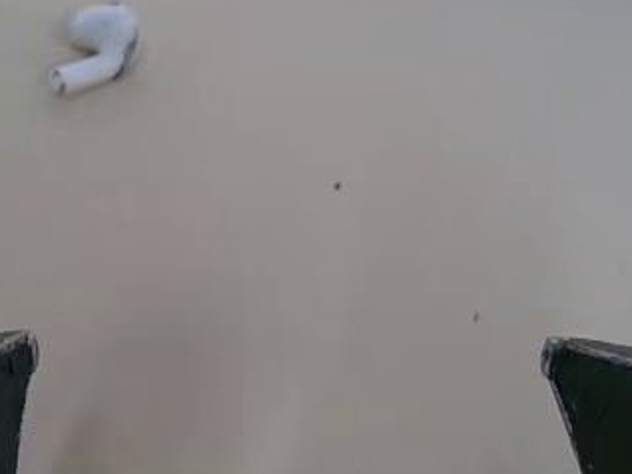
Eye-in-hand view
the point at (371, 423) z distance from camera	14.1 centimetres
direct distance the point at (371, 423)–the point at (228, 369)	2.8 centimetres
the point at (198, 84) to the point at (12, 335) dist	10.2 centimetres
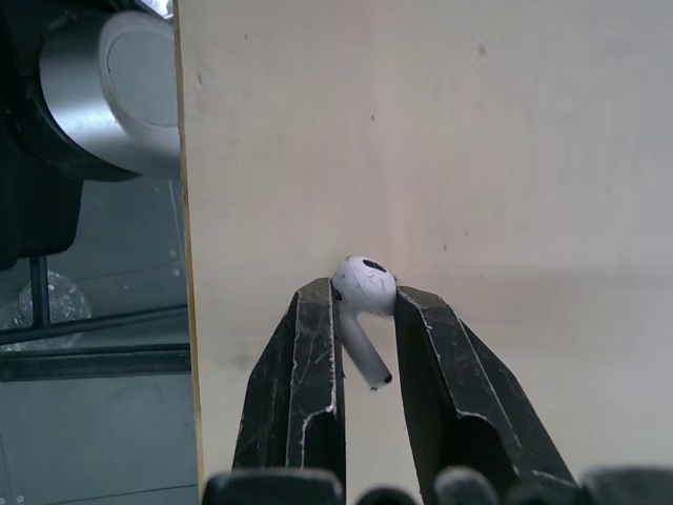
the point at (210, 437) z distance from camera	10.5 centimetres
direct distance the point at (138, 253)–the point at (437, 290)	82.8 centimetres
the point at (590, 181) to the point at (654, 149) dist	1.6 centimetres
